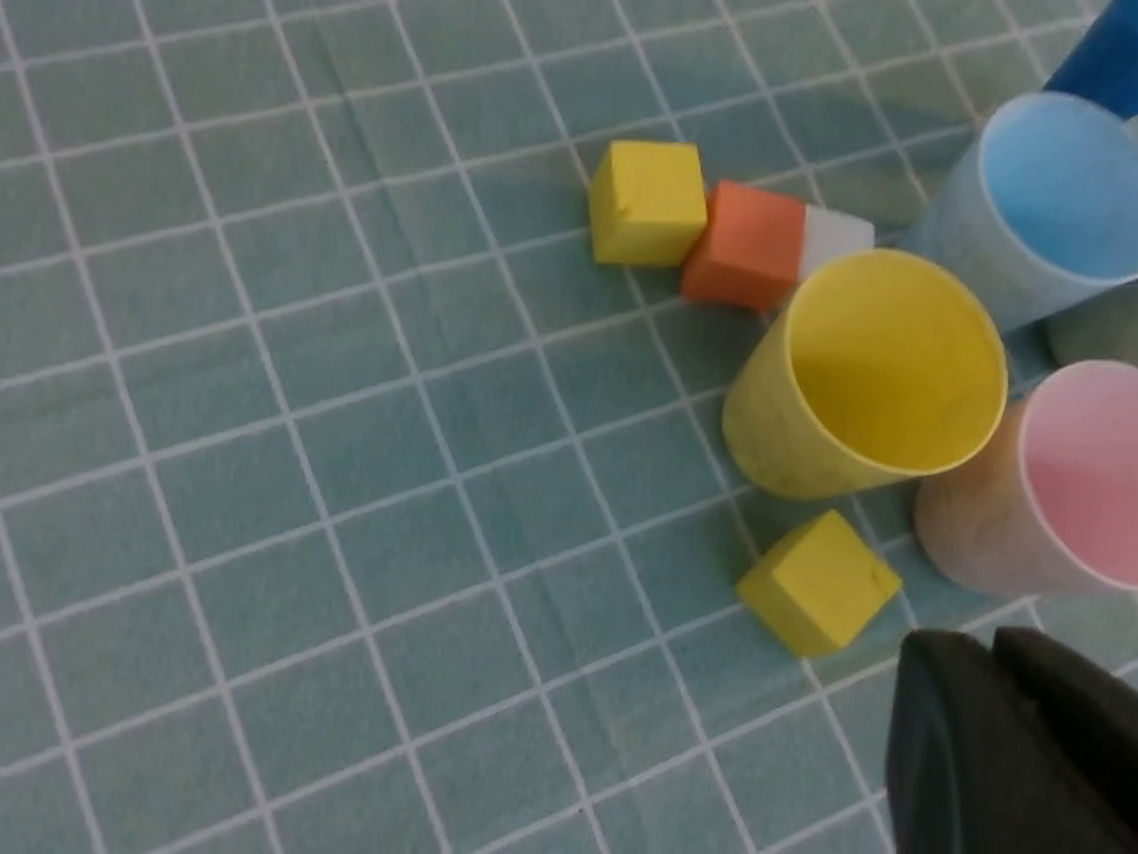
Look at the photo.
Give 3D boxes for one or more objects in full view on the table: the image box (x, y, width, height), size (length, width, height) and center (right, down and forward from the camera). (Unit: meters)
1. yellow cube: [736, 511, 166, 146]; [0.039, 0.038, 0.037]; [0.085, 0.058, 0.386] m
2. yellow cup: [724, 249, 284, 249]; [0.072, 0.070, 0.087]; [0.095, -0.009, 0.385] m
3. yellow cube: [589, 141, 119, 124]; [0.040, 0.036, 0.038]; [0.027, -0.084, 0.423] m

